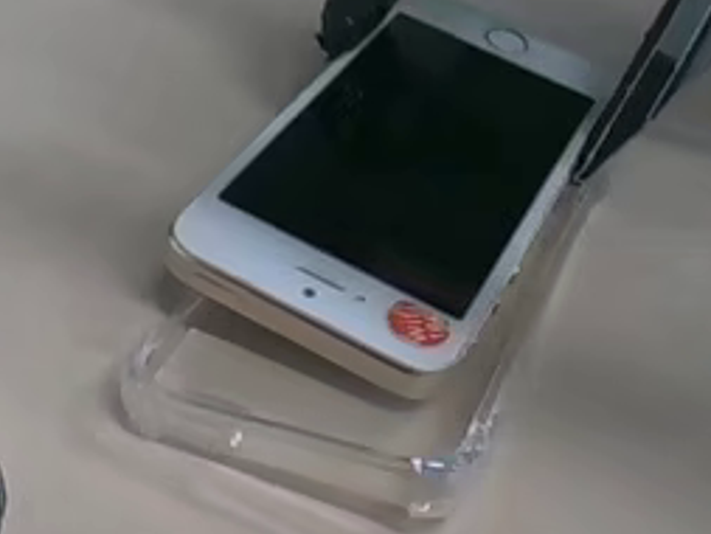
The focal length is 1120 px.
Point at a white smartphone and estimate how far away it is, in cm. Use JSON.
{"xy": [372, 229], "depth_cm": 20.3}
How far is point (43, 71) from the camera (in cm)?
24.3
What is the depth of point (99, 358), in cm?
18.0
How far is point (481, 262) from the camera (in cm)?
20.3
